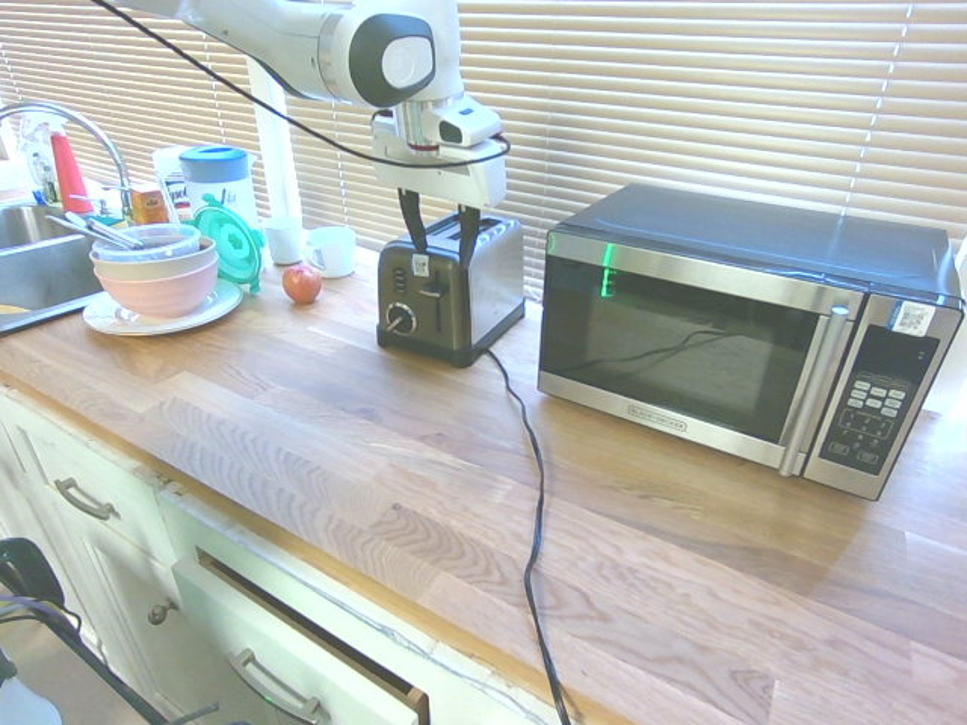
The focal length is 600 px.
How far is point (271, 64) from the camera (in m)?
0.628
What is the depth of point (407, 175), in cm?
77.3
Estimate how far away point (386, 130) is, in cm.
75.4
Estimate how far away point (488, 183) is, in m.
0.695
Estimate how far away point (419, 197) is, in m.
0.809
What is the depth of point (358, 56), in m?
0.567
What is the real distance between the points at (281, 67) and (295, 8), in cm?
5.8
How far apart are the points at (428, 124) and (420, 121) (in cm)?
1.0
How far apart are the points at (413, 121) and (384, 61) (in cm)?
11.1
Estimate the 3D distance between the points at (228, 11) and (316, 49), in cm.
8.2
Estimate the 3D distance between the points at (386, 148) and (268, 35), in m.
0.199
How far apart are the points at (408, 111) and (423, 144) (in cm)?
4.4
